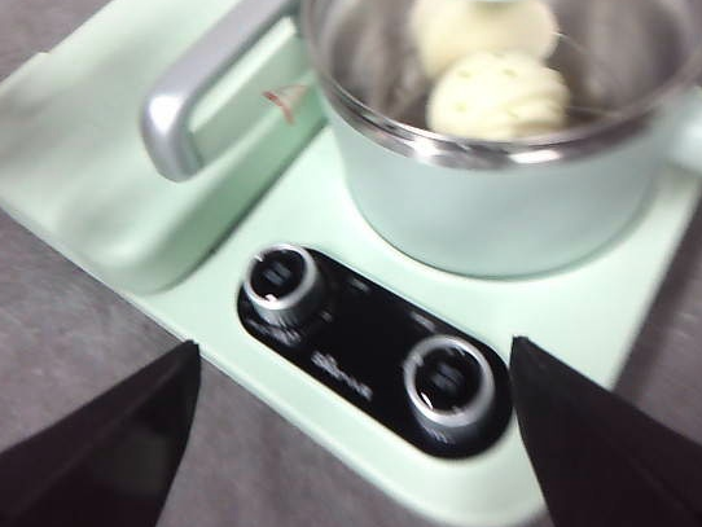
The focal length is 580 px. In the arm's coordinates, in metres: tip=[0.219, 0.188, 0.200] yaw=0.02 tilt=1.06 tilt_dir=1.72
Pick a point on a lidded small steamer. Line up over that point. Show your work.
Lidded small steamer: pixel (498, 200)
Where the gripper would land: (423, 500)
Error right in the picture ≈ 0.041 m
Error up in the picture ≈ 0.084 m
Picture right, in the arm's axes = (cos(yaw), sin(yaw)) = (cos(0.02), sin(0.02)) = (1.000, 0.020)
Picture up, in the arm's axes = (-sin(yaw), cos(yaw)) = (-0.020, 1.000)
Move = error right × picture right + error up × picture up = 0.041 × (1.000, 0.020) + 0.084 × (-0.020, 1.000) = (0.039, 0.085) m
Target = tip + move = (0.219, 0.188) + (0.039, 0.085) = (0.258, 0.273) m
Distance to move = √(0.039² + 0.085²) = 0.094 m
Lined up to begin with (within 0.02 m)? 0.094 ≥ 0.02, so no
